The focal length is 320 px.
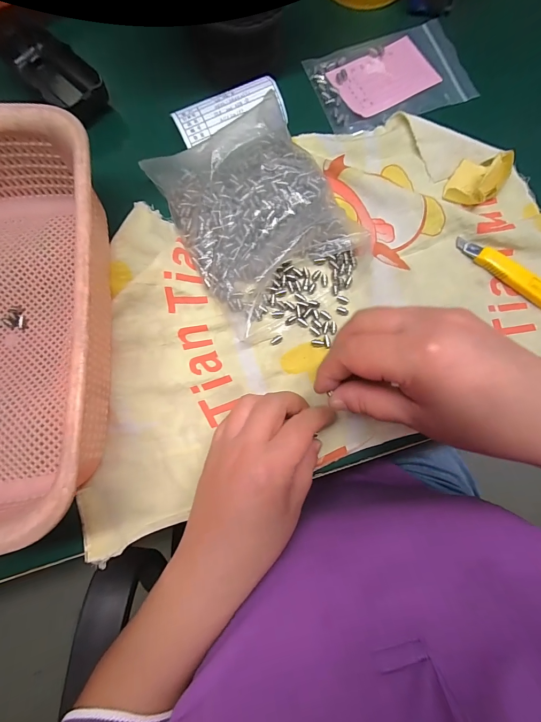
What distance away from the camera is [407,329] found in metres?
0.16

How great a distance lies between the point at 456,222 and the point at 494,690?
0.31 m

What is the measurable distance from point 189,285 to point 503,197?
0.992ft

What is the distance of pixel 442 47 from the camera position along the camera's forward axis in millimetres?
342

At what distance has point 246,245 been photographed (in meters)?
0.28

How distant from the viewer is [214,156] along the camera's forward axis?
0.26m

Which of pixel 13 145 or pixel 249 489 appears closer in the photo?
pixel 249 489

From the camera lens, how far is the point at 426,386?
0.503ft

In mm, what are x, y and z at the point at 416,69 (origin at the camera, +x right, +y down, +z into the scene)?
(150, -300, 332)

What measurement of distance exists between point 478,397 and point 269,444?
0.11 meters

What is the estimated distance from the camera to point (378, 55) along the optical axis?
337 mm

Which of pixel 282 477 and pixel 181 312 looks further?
pixel 181 312

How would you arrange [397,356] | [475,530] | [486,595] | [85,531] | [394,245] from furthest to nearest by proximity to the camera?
[394,245]
[85,531]
[475,530]
[486,595]
[397,356]

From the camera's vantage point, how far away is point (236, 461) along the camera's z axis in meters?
0.20

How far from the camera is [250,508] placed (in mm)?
189

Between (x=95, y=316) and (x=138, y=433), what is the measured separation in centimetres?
9.5

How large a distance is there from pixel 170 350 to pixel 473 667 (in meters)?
0.27

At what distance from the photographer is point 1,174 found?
10.62 inches

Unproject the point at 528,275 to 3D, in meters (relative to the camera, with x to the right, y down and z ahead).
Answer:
(0.217, -0.072, 0.272)

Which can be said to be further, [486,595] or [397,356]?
[486,595]

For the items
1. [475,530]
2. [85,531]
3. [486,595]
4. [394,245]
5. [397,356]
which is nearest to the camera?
[397,356]

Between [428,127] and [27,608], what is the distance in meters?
1.97

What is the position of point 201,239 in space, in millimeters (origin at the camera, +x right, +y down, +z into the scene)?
(-59, -103, 276)
